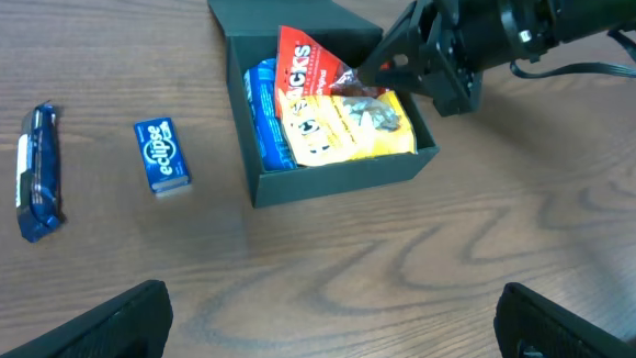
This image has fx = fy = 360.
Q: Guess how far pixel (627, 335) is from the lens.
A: roughly 16.5 inches
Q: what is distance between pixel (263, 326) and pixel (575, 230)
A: roughly 17.2 inches
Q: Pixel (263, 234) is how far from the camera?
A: roughly 15.2 inches
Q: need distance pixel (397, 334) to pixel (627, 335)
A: roughly 11.9 inches
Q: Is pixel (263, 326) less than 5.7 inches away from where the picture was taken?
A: no
